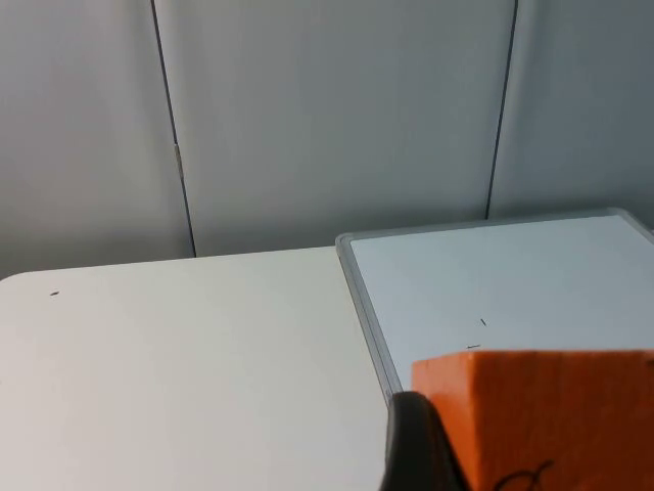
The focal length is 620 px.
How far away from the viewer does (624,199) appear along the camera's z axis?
2.868 ft

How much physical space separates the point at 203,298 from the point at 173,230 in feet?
0.512

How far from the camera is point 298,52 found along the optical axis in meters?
0.723

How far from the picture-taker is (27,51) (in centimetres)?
69.1

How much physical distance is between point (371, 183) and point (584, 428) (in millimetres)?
740

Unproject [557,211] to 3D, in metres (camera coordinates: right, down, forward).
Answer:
(0.316, -0.064, 0.876)

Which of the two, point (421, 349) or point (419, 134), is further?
point (419, 134)

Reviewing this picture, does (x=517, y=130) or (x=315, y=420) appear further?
(x=517, y=130)

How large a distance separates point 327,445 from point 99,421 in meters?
0.209

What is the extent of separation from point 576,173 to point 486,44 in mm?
228

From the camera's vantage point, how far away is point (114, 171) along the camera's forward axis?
785mm

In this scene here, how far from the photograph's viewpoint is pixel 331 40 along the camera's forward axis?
0.717 meters

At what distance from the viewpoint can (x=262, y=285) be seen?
0.745 metres

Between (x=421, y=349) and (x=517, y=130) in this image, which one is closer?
(x=421, y=349)

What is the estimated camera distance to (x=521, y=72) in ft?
2.481

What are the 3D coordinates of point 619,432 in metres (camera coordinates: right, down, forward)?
(0.045, 0.027, 0.099)

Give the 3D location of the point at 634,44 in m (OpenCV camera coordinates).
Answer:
(0.358, -0.250, 0.745)

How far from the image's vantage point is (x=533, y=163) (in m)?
0.829

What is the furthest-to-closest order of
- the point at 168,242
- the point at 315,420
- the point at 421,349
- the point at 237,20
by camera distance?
the point at 168,242, the point at 237,20, the point at 421,349, the point at 315,420

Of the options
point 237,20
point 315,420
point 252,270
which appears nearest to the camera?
point 315,420

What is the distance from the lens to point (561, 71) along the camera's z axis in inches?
29.87

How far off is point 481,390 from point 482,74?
716mm

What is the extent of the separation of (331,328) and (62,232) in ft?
1.306
